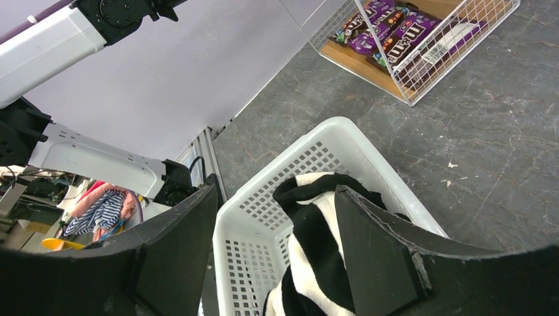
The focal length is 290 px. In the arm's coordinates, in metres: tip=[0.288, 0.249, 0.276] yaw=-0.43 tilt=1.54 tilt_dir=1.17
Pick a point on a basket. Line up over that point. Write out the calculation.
Basket: pixel (334, 148)
Going straight down, the gripper lands at: (421, 286)
Error right in the image ≈ -0.049 m
Error up in the image ≈ 0.176 m
Image right, in the arm's axes = (cos(yaw), sin(yaw)) = (cos(-0.43), sin(-0.43)) = (0.909, -0.417)
Image up, in the arm's axes = (-sin(yaw), cos(yaw)) = (0.417, 0.909)
Move = error right * image right + error up * image up = -0.049 * (0.909, -0.417) + 0.176 * (0.417, 0.909) = (0.029, 0.180) m
New position = tip + move = (0.288, 0.249) + (0.029, 0.180) = (0.317, 0.429) m
Length of the move = sqrt(0.029^2 + 0.180^2) = 0.182 m
Lined up already (within 0.02 m)? 0.182 >= 0.02, so no
